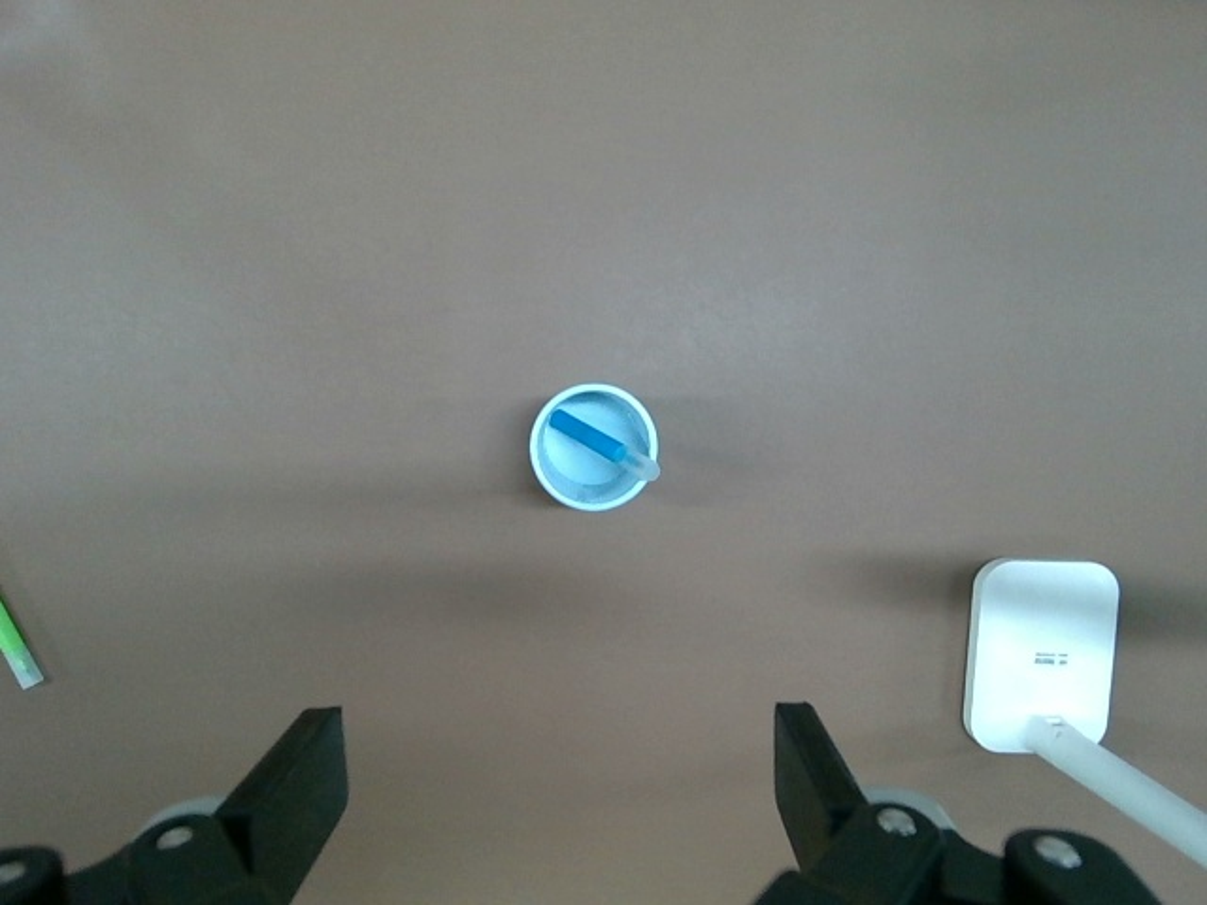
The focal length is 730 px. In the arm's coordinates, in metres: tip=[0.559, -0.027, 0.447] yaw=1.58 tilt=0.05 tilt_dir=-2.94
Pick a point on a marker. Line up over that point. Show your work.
Marker: at (596, 438)
Where the gripper would land: (592, 503)
Error right in the image ≈ 0.002 m
Error up in the image ≈ 0.044 m
Image right, in the arm's axes = (cos(yaw), sin(yaw)) = (cos(1.58), sin(1.58)) = (-0.009, 1.000)
Image up, in the arm's axes = (-sin(yaw), cos(yaw)) = (-1.000, -0.009)
Move = error right × image right + error up × image up = 0.002 × (-0.009, 1.000) + 0.044 × (-1.000, -0.009) = (-0.044, 0.002) m
Target = tip + move = (0.559, -0.027) + (-0.044, 0.002) = (0.515, -0.025) m
Distance to move = √((-0.044)² + 0.002²) = 0.044 m
Lined up to begin with (within 0.02 m)? 0.044 ≥ 0.02, so no
